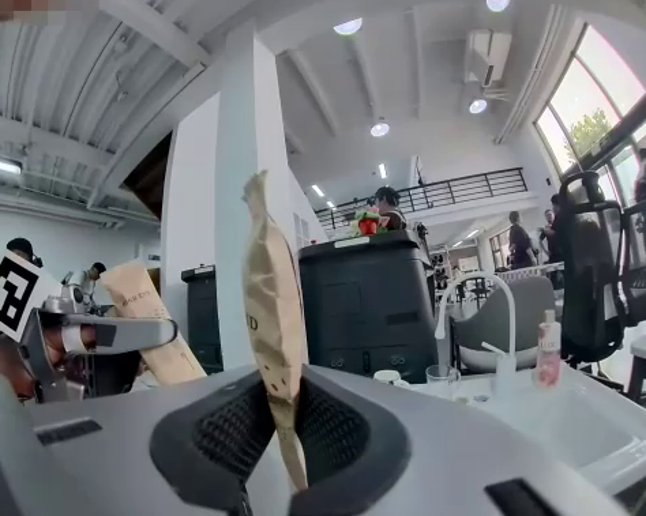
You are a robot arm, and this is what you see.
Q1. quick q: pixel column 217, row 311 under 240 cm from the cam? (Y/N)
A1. Y

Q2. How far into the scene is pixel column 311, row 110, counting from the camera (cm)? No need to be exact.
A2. 473 cm from the camera.

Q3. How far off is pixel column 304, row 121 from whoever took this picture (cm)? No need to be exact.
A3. Close to 506 cm.

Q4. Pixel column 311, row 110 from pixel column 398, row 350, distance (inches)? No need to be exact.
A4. approx 229 in

